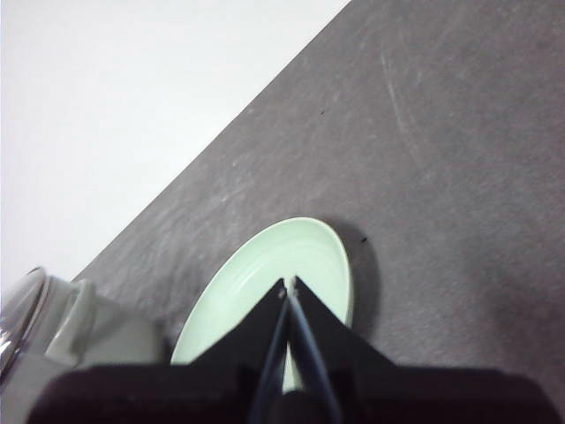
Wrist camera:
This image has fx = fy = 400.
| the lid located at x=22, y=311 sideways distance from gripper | 23 centimetres left |
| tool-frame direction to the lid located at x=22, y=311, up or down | down |
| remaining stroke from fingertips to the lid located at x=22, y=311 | 17 centimetres |
